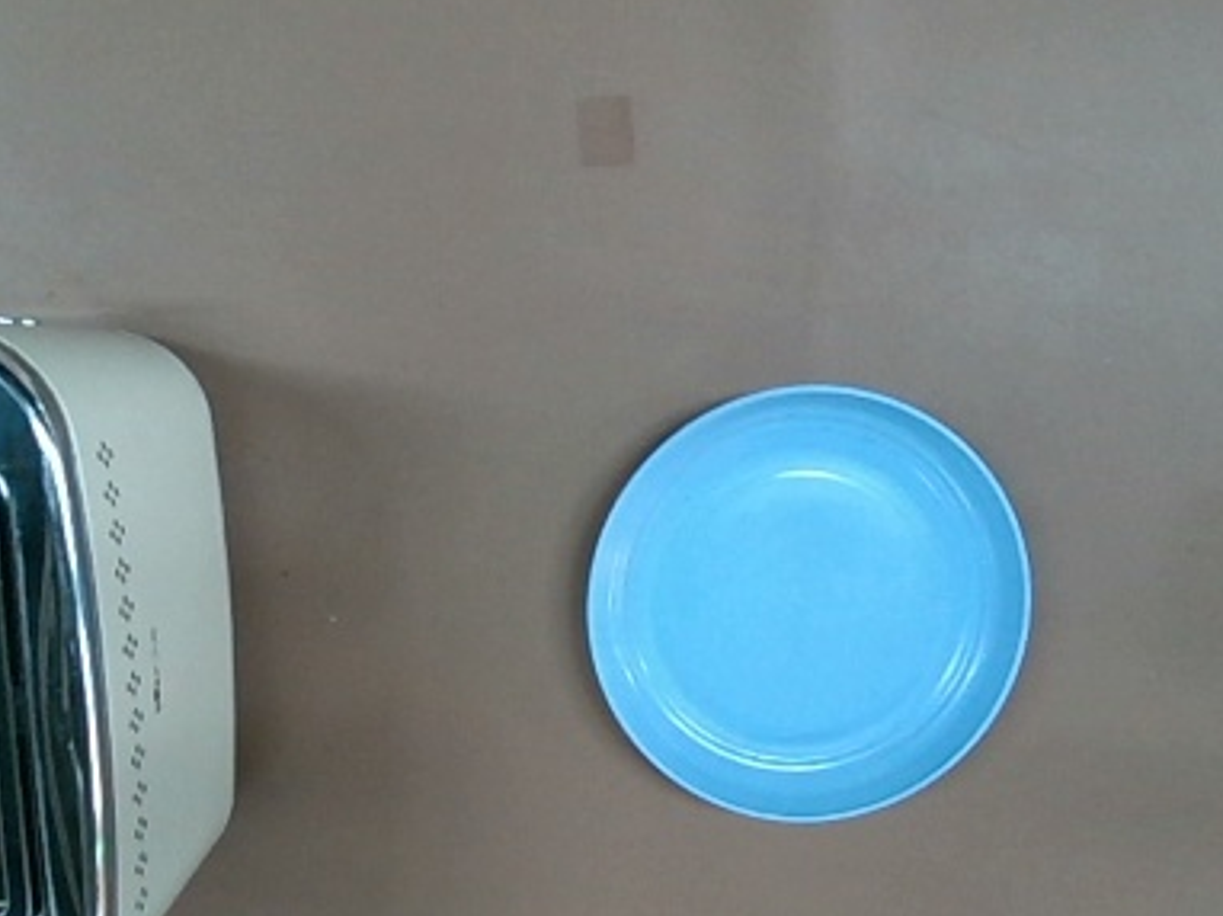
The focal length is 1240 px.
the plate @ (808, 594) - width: 0.20 m
